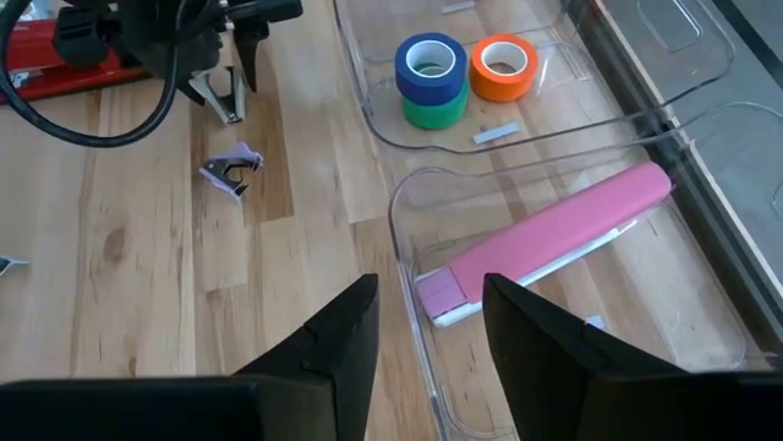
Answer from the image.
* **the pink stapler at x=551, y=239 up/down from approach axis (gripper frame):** down: 43 millimetres
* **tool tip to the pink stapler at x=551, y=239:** 165 millimetres
